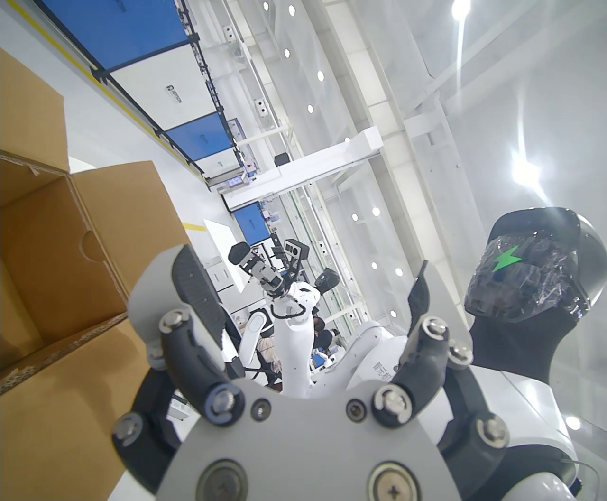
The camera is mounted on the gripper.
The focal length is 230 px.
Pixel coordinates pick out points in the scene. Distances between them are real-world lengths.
1. Report the point-to-point distance between the spot at 463,28 and the spot at 170,435.
17.2 feet
2. Report the point-to-point distance between the spot at 429,355 and the spot at 424,28.
18.4 feet
3. Report the point-to-point distance between the spot at 517,126 and the spot at 250,130.
18.4 feet
4. How far off is the spot at 393,55 from whoever took this picture?
14.2 feet
5. Order the spot at 429,355 and the spot at 463,28 by distance to the camera: which is closest?
the spot at 429,355
6. Compute the depth of the spot at 250,130 in camera coordinates.
19.3 feet
